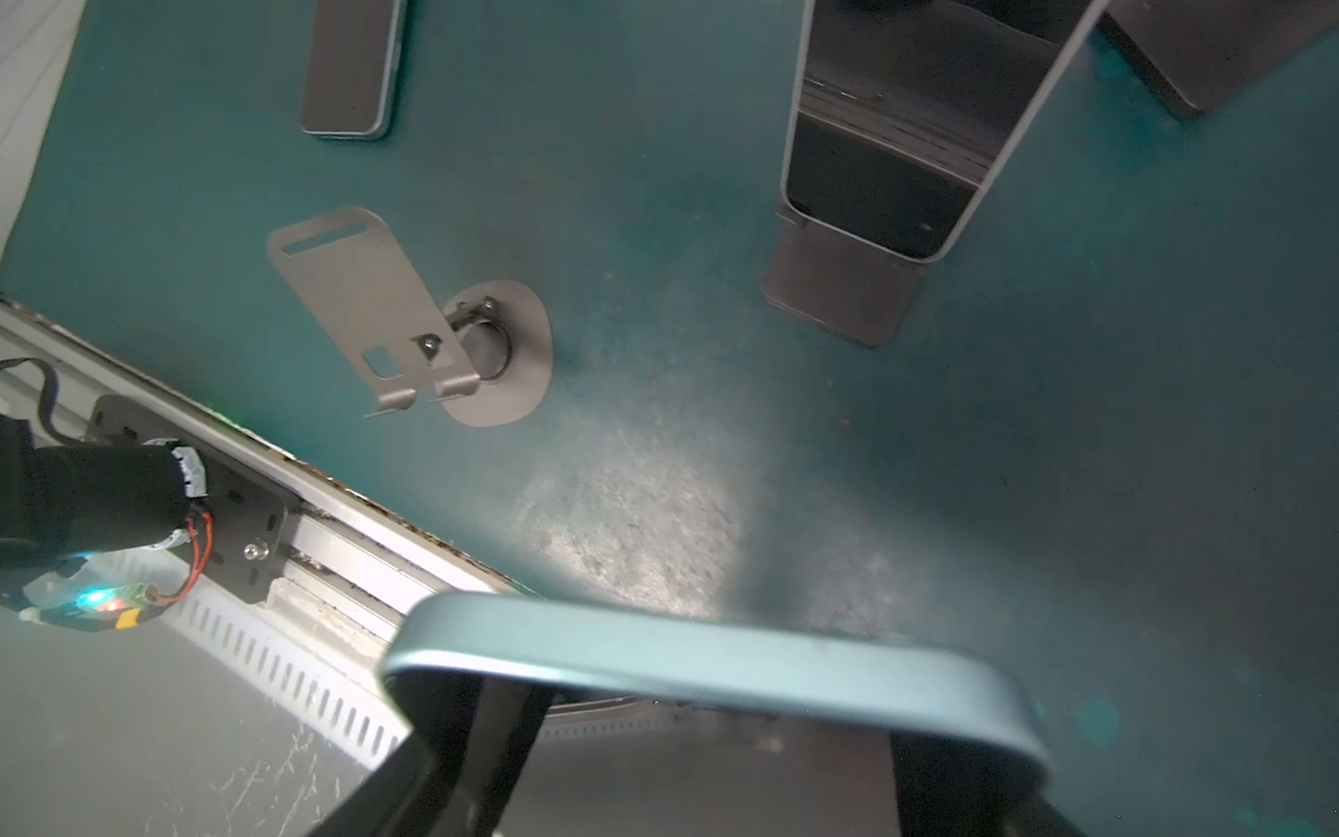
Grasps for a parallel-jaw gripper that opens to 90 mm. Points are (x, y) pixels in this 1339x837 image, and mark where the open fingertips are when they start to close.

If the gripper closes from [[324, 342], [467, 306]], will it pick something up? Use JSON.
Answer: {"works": true}

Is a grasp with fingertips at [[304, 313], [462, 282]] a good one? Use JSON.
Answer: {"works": true}

